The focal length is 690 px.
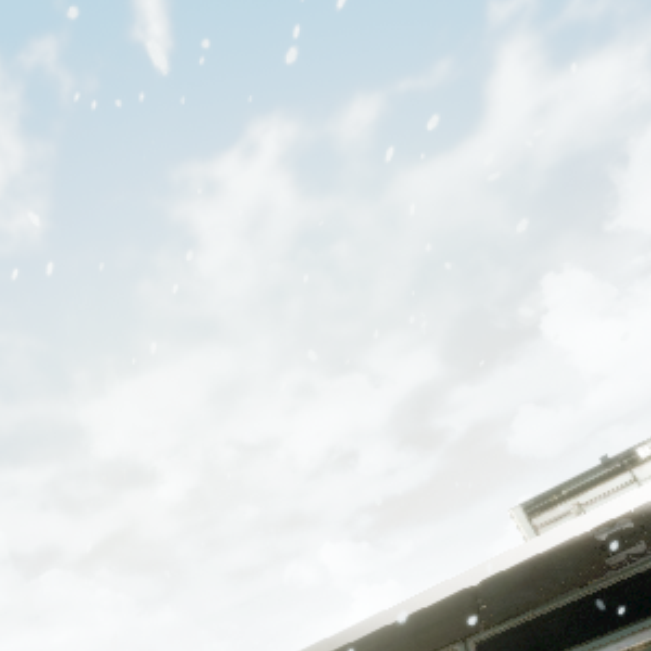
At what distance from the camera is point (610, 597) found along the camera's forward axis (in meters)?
11.8

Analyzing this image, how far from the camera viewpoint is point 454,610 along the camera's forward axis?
8.90 m

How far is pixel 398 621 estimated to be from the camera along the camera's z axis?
30.8 ft

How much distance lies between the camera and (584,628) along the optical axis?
12.0 metres

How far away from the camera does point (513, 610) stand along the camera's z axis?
8.25 meters

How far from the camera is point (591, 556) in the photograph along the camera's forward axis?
331 inches

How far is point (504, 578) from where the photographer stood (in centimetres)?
895

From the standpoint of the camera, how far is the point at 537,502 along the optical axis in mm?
12008

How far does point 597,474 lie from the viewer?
38.7 feet
